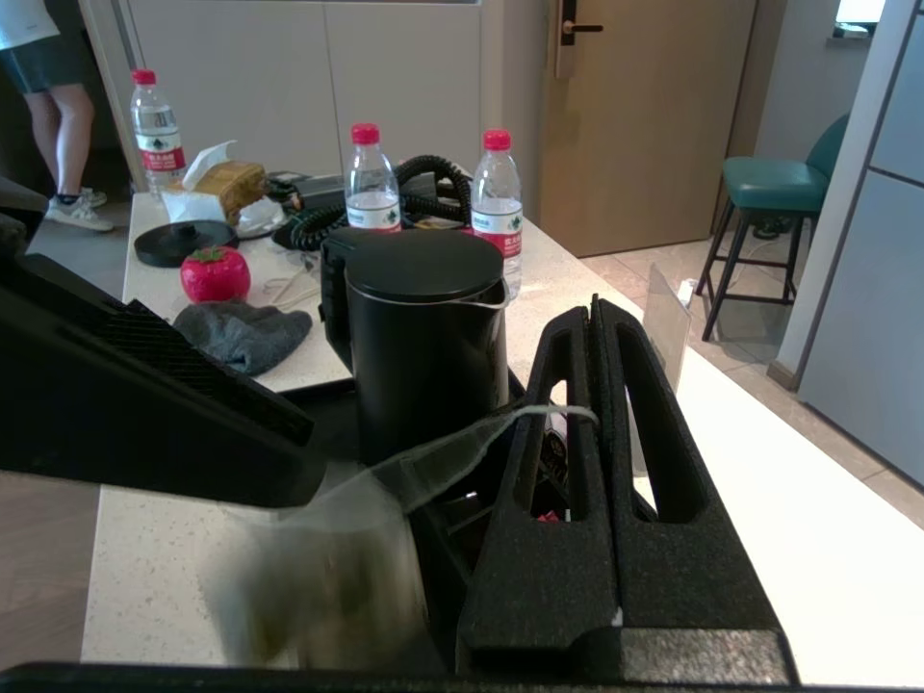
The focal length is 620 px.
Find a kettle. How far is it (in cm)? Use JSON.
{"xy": [411, 282], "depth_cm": 43.6}
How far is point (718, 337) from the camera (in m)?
2.18
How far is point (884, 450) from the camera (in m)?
1.61
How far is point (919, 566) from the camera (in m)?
0.46
